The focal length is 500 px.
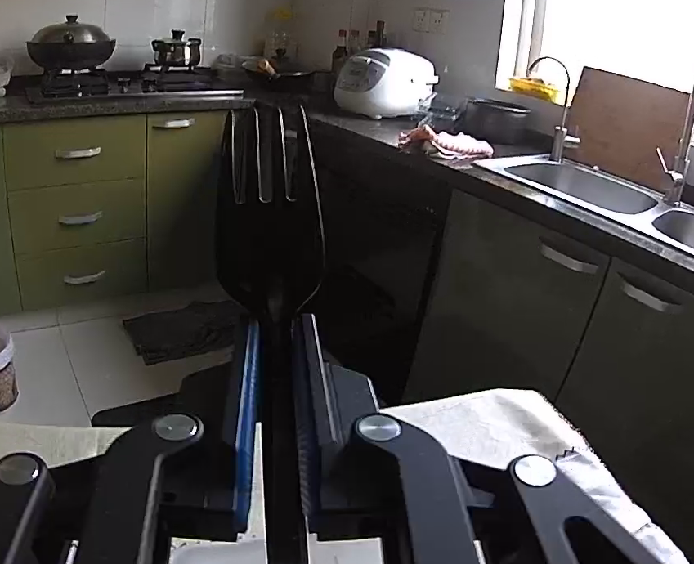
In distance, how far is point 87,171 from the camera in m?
1.400

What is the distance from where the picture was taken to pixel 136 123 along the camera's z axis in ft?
4.678

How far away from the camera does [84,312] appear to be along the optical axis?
1.636 meters

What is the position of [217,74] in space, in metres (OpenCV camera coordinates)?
(-0.519, -0.844, 1.883)

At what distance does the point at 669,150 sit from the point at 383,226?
79.7 cm

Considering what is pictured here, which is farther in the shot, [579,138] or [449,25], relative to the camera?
[449,25]

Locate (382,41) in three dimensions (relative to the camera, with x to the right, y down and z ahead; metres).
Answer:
(0.155, -0.903, 1.755)

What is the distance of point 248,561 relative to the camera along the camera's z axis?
0.314m

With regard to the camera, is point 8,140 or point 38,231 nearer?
point 8,140

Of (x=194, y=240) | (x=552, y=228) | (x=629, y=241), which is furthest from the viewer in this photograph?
(x=194, y=240)

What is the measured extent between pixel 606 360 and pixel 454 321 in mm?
390

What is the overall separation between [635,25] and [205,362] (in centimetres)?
173.3

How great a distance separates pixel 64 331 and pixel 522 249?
58.99 inches

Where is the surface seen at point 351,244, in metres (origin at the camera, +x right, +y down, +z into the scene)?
(0.012, -0.103, 1.403)

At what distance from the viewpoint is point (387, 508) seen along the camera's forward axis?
0.074 metres

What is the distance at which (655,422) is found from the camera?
0.787 m

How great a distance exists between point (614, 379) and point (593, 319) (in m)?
0.126

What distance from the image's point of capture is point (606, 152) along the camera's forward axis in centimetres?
123.0

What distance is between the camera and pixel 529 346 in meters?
1.004

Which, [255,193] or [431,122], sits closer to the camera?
[255,193]

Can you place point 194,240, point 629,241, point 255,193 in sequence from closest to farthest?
point 255,193, point 629,241, point 194,240

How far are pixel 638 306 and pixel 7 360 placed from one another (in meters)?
1.496

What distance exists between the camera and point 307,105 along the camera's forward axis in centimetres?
155.9
